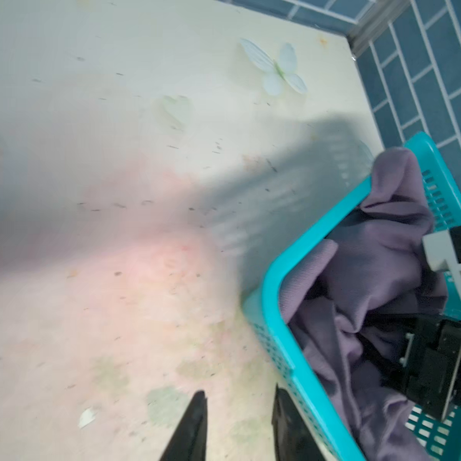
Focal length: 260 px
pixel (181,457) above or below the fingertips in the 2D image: Below.
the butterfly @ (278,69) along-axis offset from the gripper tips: 36.6 cm.
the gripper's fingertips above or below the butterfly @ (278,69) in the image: Below.
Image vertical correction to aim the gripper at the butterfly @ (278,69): Up.
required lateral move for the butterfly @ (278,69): Right.
